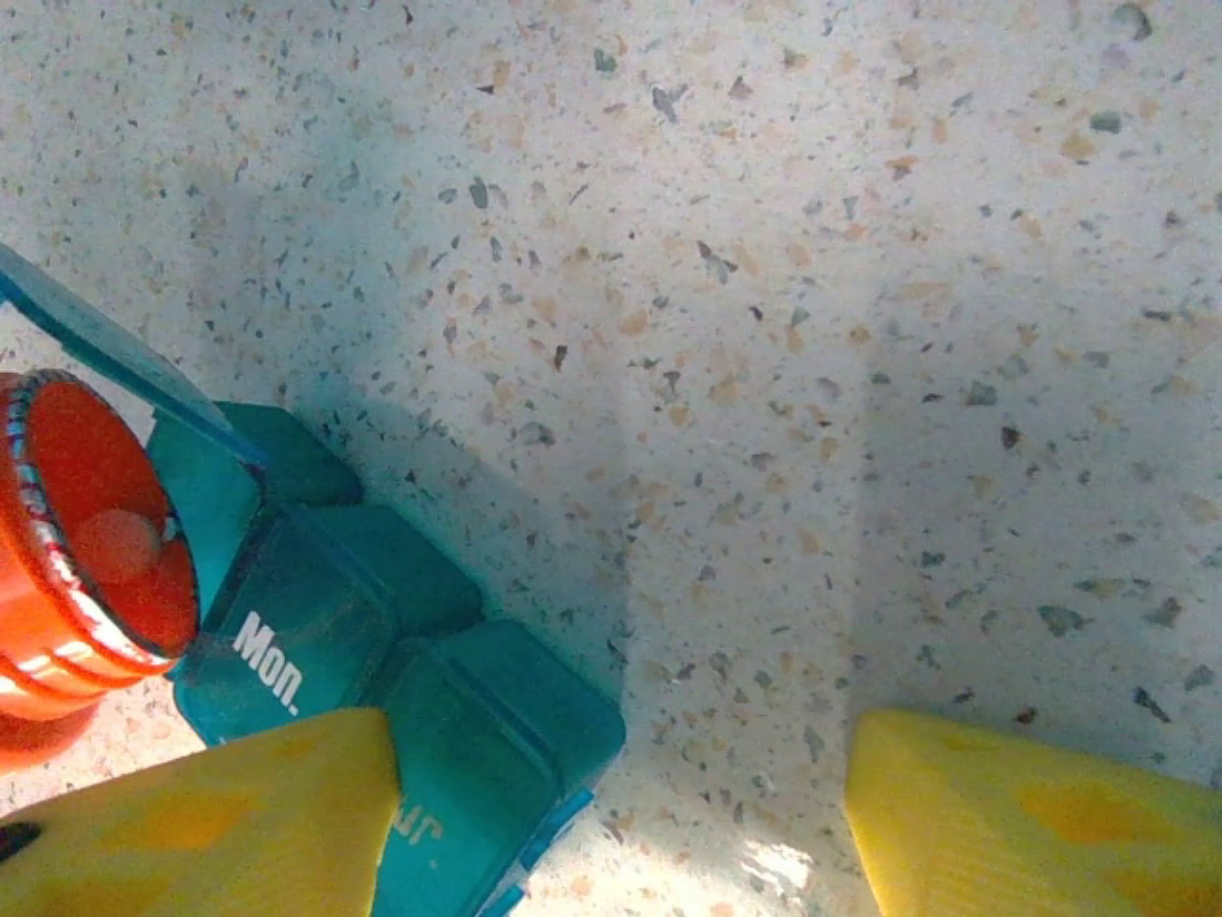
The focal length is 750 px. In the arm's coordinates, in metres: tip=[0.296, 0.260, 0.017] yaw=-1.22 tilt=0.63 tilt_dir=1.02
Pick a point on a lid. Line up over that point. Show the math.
Lid: at (104, 344)
Going straight down, the gripper lands at: (658, 717)
Error right in the image ≈ -0.060 m
Error up in the image ≈ 0.051 m
Image right, in the arm's axes = (cos(yaw), sin(yaw)) = (cos(-1.22), sin(-1.22)) = (0.344, -0.939)
Image up, in the arm's axes = (-sin(yaw), cos(yaw)) = (0.939, 0.344)
Move = error right · image right + error up · image up = -0.060 · (0.344, -0.939) + 0.051 · (0.939, 0.344) = (0.027, 0.074) m
Target = tip + move = (0.296, 0.260) + (0.027, 0.074) = (0.323, 0.334) m
Length of the move = √(0.027² + 0.074²) = 0.079 m
Lined up to begin with (within 0.02 m)? 0.079 ≥ 0.02, so no
